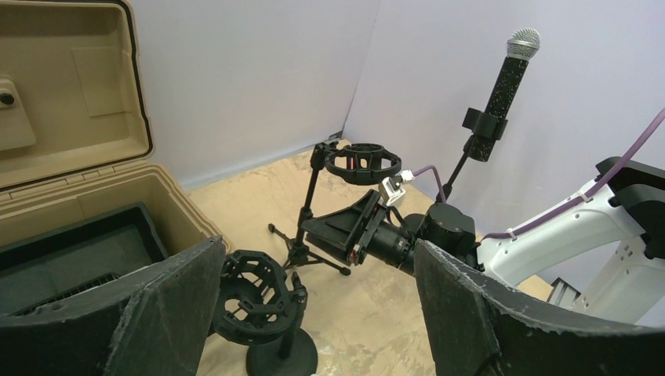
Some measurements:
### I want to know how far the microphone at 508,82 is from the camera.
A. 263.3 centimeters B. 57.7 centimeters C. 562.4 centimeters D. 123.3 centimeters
B.

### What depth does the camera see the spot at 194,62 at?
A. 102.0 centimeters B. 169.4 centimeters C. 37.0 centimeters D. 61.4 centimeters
D.

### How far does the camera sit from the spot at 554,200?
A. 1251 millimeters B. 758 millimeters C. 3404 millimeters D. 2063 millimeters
B.

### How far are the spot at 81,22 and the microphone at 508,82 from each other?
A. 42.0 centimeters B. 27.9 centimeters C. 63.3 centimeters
C.

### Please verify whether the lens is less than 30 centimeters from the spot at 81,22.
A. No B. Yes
A.

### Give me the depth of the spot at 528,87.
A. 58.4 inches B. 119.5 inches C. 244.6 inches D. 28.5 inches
D.

